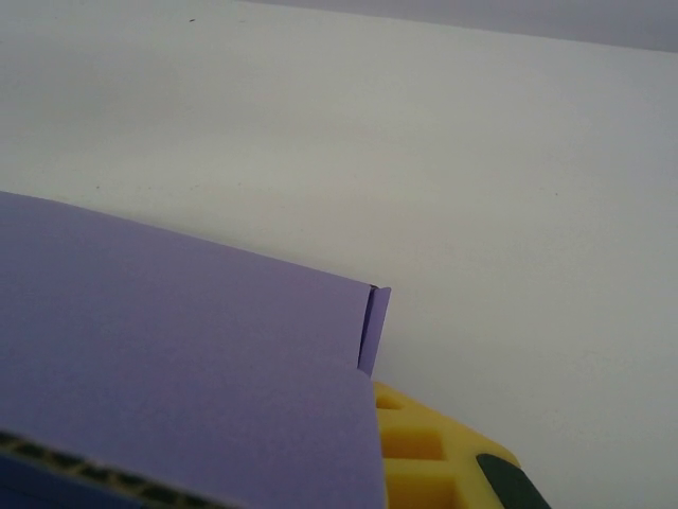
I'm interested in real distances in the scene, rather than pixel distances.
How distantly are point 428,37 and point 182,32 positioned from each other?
22.0 centimetres

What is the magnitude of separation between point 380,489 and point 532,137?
0.997ft

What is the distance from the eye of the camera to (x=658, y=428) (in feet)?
0.589

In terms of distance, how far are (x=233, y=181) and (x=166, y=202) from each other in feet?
0.131

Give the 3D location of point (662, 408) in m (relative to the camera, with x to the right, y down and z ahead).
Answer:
(0.145, 0.070, 0.185)

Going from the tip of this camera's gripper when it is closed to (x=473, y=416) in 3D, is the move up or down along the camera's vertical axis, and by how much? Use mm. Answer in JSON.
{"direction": "down", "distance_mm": 34}

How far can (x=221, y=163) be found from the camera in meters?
0.258

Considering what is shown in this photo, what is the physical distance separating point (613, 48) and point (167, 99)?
16.35 inches

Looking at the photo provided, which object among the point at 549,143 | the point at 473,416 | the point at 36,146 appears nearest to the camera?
the point at 473,416

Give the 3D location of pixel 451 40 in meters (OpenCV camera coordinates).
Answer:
(0.103, -0.198, 0.383)

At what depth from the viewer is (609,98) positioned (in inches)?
13.52

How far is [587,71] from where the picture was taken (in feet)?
1.209

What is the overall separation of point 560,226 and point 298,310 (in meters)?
0.191

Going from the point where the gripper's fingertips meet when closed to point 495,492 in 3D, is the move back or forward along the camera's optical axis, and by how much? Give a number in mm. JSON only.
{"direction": "back", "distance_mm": 40}

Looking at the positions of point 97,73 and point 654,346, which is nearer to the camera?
point 654,346

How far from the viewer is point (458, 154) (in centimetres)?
28.2

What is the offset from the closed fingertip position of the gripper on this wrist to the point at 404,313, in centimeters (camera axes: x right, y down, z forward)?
(3.0, -0.6, 11.1)

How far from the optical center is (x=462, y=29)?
39.9cm

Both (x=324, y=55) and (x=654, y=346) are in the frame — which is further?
(x=324, y=55)

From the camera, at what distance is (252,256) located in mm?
153

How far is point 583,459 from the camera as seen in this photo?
0.169 meters

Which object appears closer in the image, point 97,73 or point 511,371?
point 511,371

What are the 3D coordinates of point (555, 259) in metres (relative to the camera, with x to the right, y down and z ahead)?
(0.121, 0.003, 0.233)

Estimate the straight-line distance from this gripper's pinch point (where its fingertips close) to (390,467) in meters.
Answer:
0.033

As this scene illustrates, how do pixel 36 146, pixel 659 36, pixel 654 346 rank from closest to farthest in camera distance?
1. pixel 654 346
2. pixel 36 146
3. pixel 659 36

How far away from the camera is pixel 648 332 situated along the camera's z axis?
20.9cm

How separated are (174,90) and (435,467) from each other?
314mm
